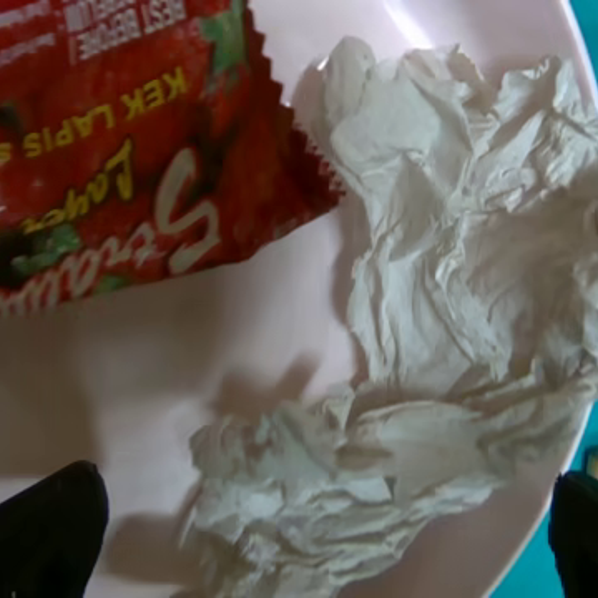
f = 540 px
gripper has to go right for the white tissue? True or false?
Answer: true
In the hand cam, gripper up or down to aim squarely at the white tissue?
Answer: up
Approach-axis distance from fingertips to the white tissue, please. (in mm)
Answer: around 11 mm
